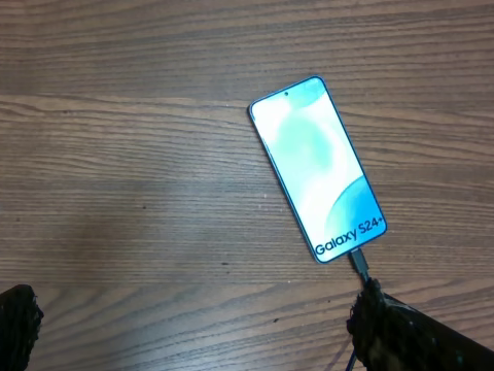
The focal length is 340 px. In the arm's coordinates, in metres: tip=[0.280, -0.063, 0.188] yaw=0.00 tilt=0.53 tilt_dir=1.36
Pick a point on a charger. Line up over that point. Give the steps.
Charger: at (360, 262)
Where the gripper would land: (172, 238)
Gap right in the picture ≈ 0.173 m
Gap up in the picture ≈ -0.022 m
Picture right, in the arm's axes = (cos(yaw), sin(yaw)) = (cos(0.00), sin(0.00)) = (1.000, 0.000)
Picture up, in the arm's axes = (-sin(yaw), cos(yaw)) = (0.000, 1.000)
Move = gap right × picture right + gap up × picture up = 0.173 × (1.000, 0.000) + (-0.022) × (0.000, 1.000) = (0.173, -0.022) m
New position = tip + move = (0.280, -0.063) + (0.173, -0.022) = (0.453, -0.085) m
Distance to move = √(0.173² + (-0.022)²) = 0.174 m
Lined up before the move (within 0.02 m)? 0.174 ≥ 0.02, so no
